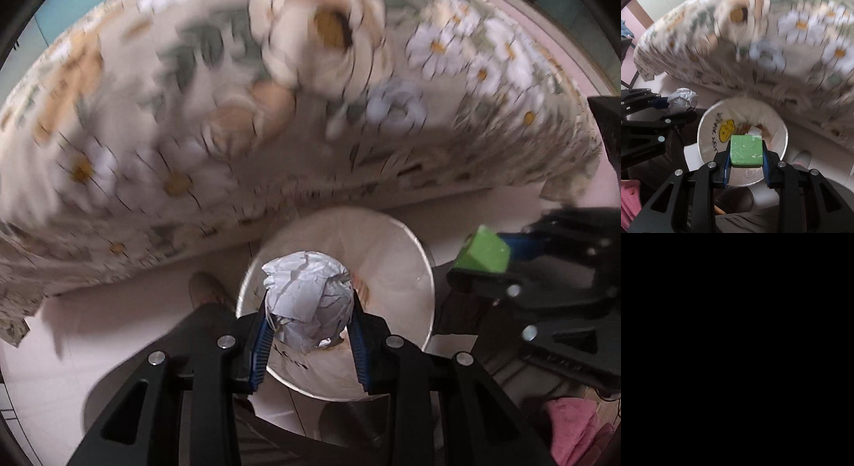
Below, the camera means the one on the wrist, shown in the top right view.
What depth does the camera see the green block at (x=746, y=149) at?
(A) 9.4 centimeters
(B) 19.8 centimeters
A
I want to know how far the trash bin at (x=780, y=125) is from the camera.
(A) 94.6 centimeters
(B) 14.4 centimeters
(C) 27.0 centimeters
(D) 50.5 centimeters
C
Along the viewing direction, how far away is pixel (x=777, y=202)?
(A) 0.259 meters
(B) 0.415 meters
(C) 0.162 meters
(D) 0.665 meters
B
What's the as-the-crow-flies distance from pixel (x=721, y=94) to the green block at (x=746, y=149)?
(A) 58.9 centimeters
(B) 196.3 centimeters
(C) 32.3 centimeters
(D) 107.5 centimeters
A
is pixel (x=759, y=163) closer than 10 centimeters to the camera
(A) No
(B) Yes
B
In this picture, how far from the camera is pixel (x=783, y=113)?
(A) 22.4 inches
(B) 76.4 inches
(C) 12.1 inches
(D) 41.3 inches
C
